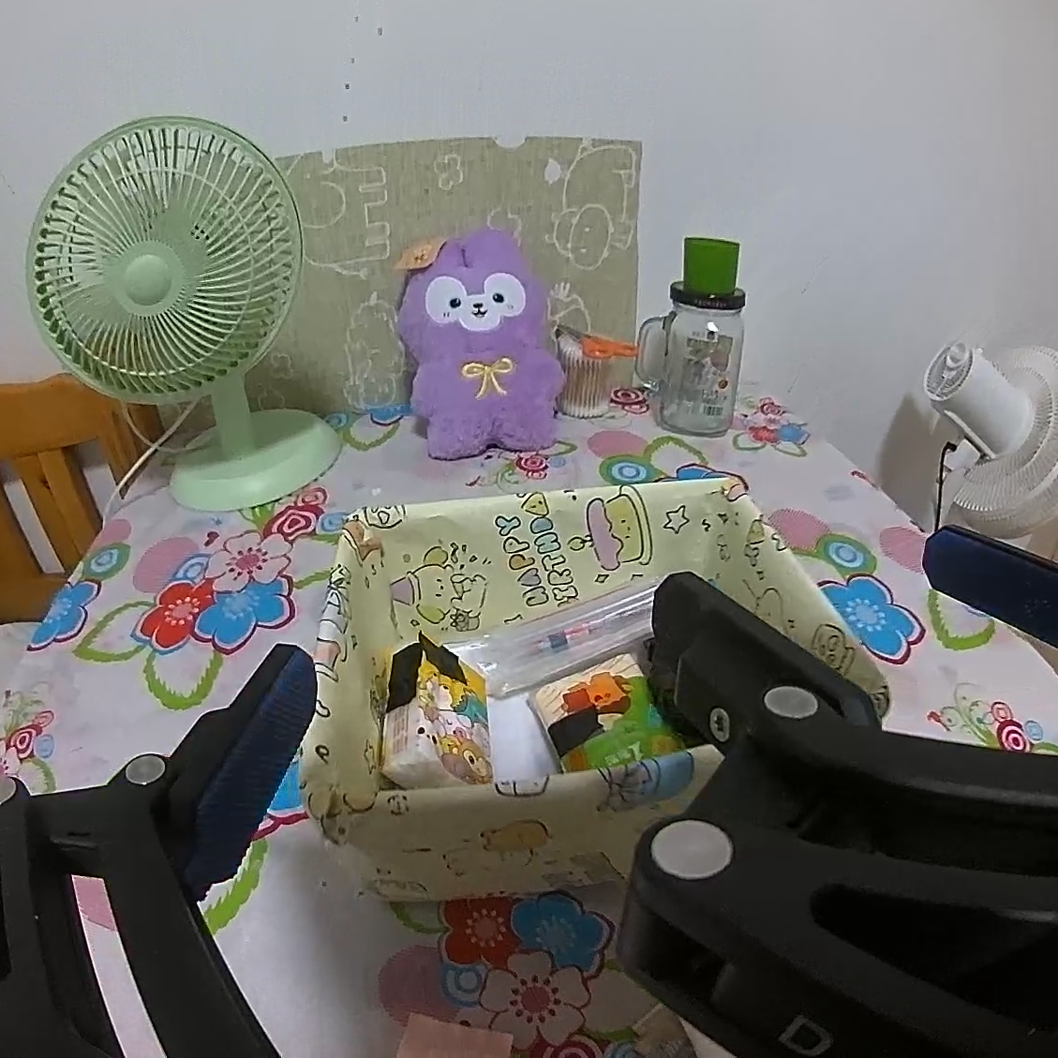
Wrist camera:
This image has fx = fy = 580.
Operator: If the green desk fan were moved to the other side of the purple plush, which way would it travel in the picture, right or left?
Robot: Right.
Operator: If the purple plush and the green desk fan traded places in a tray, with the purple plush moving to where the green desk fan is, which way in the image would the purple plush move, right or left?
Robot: Left.
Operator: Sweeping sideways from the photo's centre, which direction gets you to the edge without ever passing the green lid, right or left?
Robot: Left.
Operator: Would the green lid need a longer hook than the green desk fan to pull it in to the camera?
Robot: Yes.
